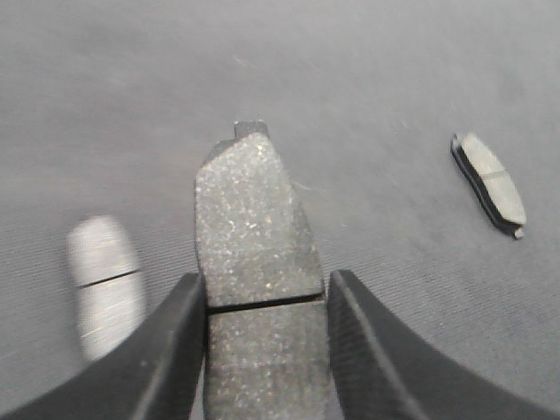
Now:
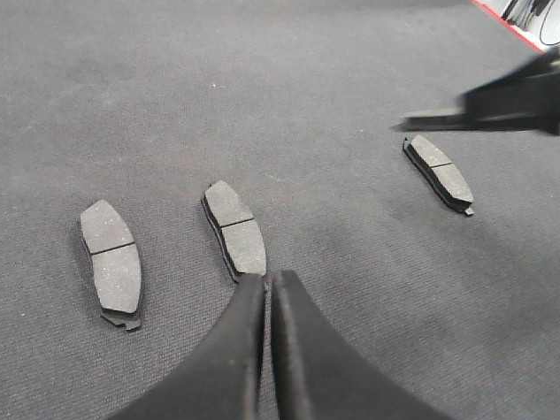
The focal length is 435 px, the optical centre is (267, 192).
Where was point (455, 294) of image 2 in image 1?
[492, 338]
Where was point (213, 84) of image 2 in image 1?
[238, 59]
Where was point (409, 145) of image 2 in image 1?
[458, 147]
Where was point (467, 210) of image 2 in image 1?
[517, 233]
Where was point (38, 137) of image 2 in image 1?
[36, 126]
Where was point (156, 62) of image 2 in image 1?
[173, 28]
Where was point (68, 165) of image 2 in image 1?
[68, 164]
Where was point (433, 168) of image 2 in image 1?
[484, 178]
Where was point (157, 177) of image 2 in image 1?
[168, 181]
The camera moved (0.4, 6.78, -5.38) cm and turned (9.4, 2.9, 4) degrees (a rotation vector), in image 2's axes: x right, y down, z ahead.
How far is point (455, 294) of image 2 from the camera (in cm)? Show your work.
Same point in image 1: (492, 338)
Lens distortion: small
Without the rotation = (492, 338) rotated by (-9.4, -2.9, -4) degrees = (491, 401)
Shift in y = 401 - 294 = 107 px
Pixels from centre = 401 - 192 = 209 px
Depth = (focal length * move down - pixels from centre * move ahead) / shift = (435 * 6.78 - 209 * (-5.38)) / 107 = (2949.3 - (-1124.42)) / 107 = 4073.72 / 107 = 38.1 cm
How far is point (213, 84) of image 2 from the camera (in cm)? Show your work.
Same point in image 1: (238, 59)
Lens distortion: small
Without the rotation = (238, 59) rotated by (-9.4, -2.9, -4) degrees = (211, 136)
Shift in y = 136 - 84 = 52 px
Pixels from centre = 136 - 192 = -56 px
Depth = (focal length * move down - pixels from centre * move ahead) / shift = (435 * 6.78 - (-56) * (-5.38)) / 52 = (2949.3 - 301.28) / 52 = 2648.02 / 52 = 50.9 cm
